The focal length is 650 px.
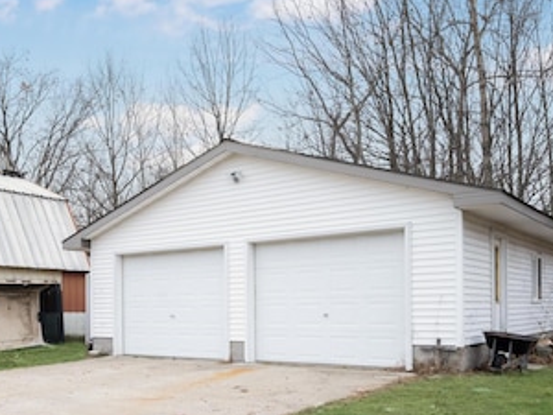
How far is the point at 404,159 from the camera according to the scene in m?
24.9

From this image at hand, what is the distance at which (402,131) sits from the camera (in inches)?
985

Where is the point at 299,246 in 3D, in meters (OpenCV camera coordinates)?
(0.38, 0.73, 12.29)

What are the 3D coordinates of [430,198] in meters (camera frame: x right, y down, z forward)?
(2.39, -0.12, 11.16)

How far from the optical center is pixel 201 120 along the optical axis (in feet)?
95.7

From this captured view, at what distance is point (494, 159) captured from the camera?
26417 mm

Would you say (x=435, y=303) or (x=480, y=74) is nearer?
(x=435, y=303)

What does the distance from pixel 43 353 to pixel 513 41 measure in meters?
19.5

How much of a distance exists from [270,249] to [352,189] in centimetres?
197

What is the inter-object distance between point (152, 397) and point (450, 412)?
371 centimetres

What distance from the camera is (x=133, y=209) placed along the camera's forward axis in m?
14.0

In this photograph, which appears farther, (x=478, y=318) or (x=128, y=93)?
(x=128, y=93)

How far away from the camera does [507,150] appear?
2695cm

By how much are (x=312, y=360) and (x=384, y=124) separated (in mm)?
14419

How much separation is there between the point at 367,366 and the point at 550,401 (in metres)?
3.43

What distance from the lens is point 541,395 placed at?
869 cm

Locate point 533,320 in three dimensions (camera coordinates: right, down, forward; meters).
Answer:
(5.63, 2.57, 15.76)

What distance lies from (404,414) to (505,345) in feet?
14.3

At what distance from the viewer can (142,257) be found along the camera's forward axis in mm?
14128

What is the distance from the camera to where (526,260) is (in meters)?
15.4

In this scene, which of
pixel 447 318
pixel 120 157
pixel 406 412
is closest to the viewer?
pixel 406 412

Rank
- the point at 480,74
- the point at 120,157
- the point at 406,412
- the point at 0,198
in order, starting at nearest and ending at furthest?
the point at 406,412 → the point at 0,198 → the point at 480,74 → the point at 120,157

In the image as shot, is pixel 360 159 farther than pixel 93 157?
No
